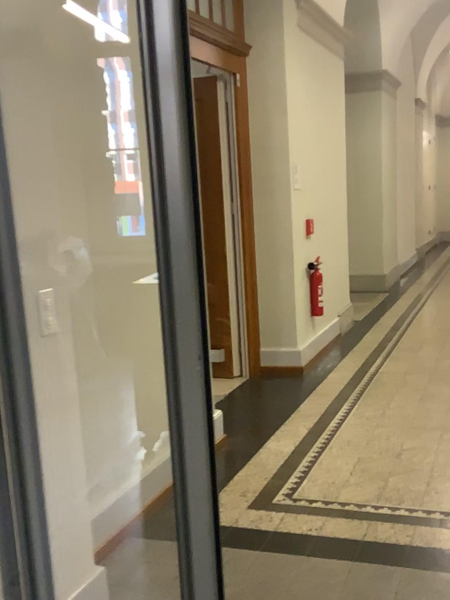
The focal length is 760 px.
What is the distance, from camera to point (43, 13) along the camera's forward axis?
7.48ft

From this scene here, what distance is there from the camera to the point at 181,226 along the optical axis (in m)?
1.72

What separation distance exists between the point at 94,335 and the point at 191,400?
294 millimetres

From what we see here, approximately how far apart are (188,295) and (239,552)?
1.76 m

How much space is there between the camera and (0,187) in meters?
1.52

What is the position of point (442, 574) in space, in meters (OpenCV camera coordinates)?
(0.84, 1.06, 2.90)

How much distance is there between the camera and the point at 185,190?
1725mm

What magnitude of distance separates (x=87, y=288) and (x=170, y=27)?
0.60 metres

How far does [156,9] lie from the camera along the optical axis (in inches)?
66.1

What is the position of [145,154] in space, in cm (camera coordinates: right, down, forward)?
(-17, -32, 169)

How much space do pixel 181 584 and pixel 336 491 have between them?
2054 mm

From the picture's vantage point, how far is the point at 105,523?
178 cm

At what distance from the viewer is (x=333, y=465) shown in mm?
4142

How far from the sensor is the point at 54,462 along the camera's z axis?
166 cm

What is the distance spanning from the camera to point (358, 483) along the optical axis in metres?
3.87

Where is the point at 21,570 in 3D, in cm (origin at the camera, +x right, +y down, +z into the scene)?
(-44, 59, 166)
